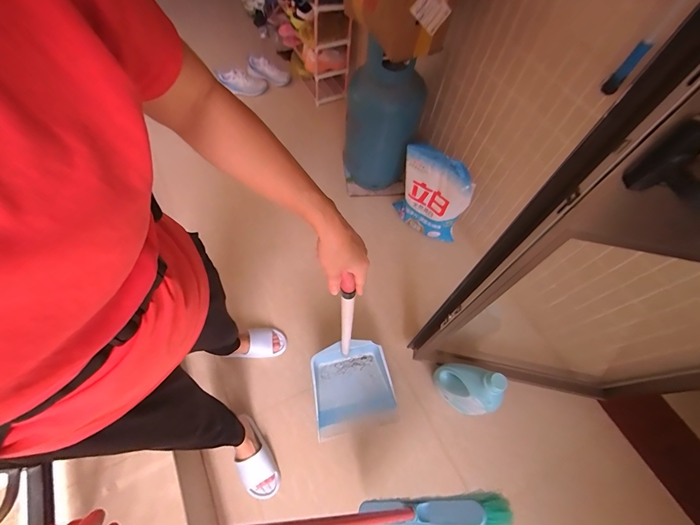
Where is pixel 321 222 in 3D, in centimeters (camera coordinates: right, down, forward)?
(-3.7, -5.1, 39.8)

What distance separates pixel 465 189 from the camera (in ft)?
3.885

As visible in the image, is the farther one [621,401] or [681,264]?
[621,401]

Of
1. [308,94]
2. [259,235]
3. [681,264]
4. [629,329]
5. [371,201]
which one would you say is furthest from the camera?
[308,94]

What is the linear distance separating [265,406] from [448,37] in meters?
1.454

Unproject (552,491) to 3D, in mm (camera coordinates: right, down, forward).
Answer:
(670, 759, 1033)

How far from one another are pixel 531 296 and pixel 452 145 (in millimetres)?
685

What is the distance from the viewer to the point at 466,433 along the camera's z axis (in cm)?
107.7

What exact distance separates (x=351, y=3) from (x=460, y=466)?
1.547 m

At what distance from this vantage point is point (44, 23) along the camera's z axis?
165 mm

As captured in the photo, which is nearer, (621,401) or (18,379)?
(18,379)

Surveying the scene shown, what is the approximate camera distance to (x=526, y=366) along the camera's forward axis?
1.115m

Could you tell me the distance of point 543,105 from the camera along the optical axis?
1023mm

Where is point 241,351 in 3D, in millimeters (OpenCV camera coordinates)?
(-391, 321, 1120)

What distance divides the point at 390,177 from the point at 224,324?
989 millimetres

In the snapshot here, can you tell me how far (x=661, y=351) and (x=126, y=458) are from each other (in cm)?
149.4

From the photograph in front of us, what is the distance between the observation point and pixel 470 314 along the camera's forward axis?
0.699 meters

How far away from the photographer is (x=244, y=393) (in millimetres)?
1078

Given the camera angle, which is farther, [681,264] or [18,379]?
[681,264]

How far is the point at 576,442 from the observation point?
106.6 cm

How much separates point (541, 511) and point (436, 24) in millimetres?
1545

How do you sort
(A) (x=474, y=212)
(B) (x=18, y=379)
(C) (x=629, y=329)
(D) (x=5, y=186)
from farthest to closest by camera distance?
(A) (x=474, y=212) > (C) (x=629, y=329) > (B) (x=18, y=379) > (D) (x=5, y=186)

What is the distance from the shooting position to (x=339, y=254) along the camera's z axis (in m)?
0.417
